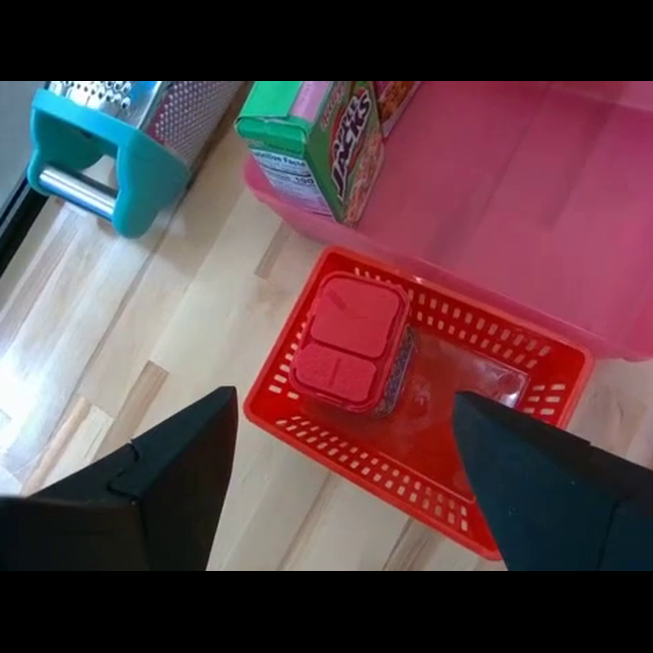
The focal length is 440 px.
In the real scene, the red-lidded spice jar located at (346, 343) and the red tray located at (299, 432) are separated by 0.069 meters, point to point.
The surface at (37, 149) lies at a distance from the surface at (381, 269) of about 0.288 meters.
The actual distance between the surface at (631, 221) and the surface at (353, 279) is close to 0.190 meters.
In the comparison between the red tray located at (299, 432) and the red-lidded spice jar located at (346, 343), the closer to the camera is the red-lidded spice jar.
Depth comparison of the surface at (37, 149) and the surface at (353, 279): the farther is the surface at (37, 149).
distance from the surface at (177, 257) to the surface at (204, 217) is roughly 0.039 meters
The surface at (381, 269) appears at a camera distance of 0.241 meters.
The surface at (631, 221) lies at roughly 0.283 meters from the camera.
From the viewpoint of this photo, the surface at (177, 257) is 0.351 meters away.
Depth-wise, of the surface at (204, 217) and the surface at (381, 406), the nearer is the surface at (381, 406).
